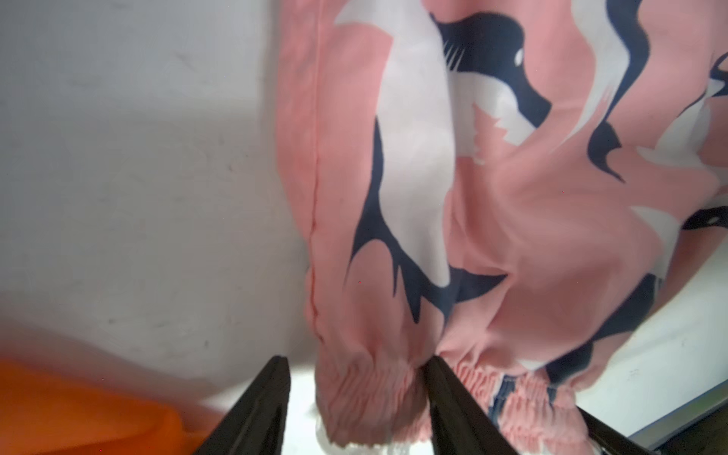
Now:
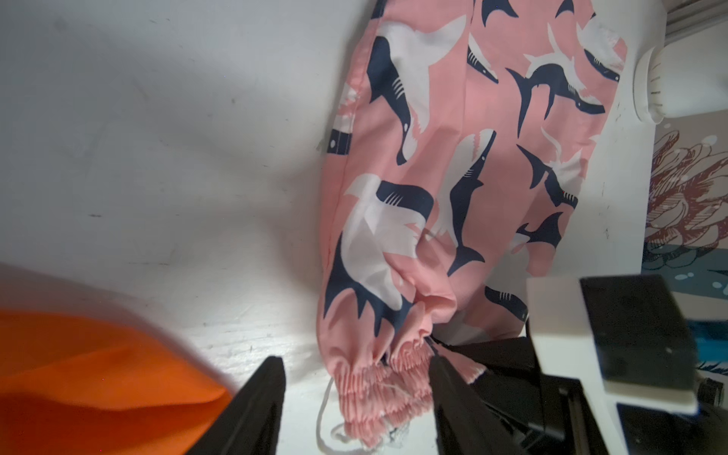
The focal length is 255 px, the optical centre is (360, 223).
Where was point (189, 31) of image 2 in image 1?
out of view
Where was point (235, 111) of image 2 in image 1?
out of view
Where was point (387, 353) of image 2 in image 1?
[433, 350]
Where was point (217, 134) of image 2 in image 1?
out of view
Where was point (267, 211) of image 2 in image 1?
[159, 108]
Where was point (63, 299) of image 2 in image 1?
out of view
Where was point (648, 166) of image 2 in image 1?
out of view
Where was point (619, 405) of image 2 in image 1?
moved
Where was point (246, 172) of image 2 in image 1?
[80, 25]
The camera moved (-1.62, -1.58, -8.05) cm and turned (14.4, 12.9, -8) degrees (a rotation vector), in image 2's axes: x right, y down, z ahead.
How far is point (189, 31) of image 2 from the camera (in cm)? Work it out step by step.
Same point in image 1: out of view, so can't triangulate
Depth by eye: about 12.3 cm
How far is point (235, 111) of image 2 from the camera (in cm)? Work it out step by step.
Same point in image 1: out of view, so can't triangulate
Depth by eye: about 13.4 cm
